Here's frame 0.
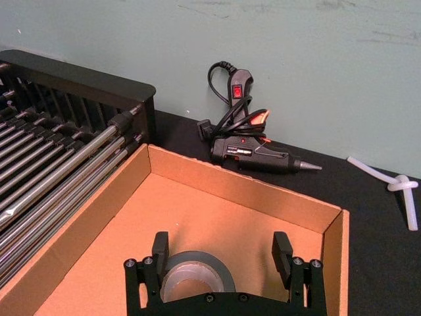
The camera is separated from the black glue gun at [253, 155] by 289 millimeters.
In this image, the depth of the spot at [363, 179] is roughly 298 millimeters.
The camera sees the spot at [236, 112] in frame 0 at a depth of 288 millimeters.
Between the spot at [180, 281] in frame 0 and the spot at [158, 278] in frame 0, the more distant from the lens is the spot at [180, 281] in frame 0.
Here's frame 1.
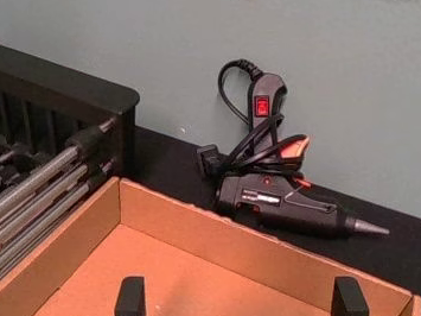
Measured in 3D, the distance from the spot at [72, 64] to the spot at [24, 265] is 243 millimeters.
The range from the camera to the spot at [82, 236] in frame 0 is 209 millimeters.
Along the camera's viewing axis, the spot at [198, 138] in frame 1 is 419 millimeters out.
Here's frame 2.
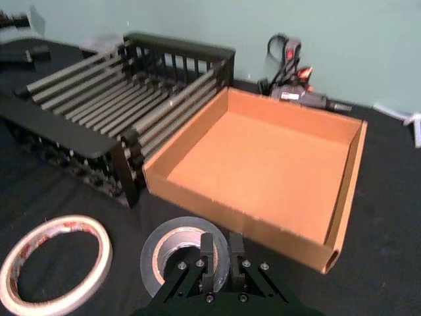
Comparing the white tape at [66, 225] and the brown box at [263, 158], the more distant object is the brown box.
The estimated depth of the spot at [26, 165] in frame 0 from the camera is 279 millimeters.
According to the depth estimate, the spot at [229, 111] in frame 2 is 421 millimeters from the camera.
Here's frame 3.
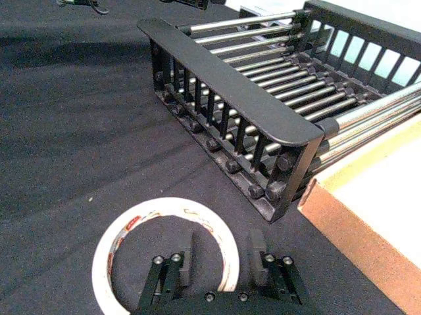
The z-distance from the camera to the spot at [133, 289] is 161 millimeters.
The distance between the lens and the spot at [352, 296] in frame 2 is 214 millimeters.
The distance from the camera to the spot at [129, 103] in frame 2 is 431 millimeters.
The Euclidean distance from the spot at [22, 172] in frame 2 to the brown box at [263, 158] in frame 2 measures 314 millimeters.
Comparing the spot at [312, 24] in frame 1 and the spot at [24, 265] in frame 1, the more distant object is the spot at [312, 24] in frame 1.
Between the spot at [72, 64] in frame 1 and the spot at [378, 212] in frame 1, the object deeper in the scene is the spot at [72, 64] in frame 1.
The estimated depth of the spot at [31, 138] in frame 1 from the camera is 347 millimeters.
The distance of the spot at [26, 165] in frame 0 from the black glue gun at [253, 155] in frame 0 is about 249 millimeters.
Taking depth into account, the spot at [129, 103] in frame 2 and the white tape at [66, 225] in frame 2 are 233 millimeters apart.
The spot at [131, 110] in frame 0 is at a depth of 239 millimeters.
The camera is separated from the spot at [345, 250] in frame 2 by 244 millimeters.
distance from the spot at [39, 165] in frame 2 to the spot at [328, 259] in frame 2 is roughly 360 millimeters
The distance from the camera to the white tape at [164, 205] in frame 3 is 197 millimeters.
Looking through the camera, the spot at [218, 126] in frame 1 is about 401 millimeters away.
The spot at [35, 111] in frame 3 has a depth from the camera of 283 millimeters.
